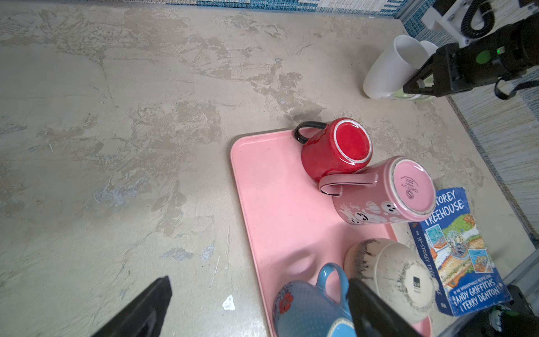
**Which direction, right or left in the image, do you nudge the white mug at <403, 66> to move it nearer the handle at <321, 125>?**
left

**A person stands opposite the camera, facing it. Is 'reach left from the white mug at <403, 66>' the right advice for getting the blue mug at <307, 315>?**
no

**If you slide a sheet of paper down over the printed photo from its top edge, which of the handle or the white mug at <403, 66> gets hidden first?**
the white mug

**If you index the photo as a matrix with rows counted from the top, does the handle sit in a later row than the white mug at <403, 66>?**
yes

**From the wrist camera's view, on which side of the gripper, left or right, could another object sit without sharing the handle's side?**
left

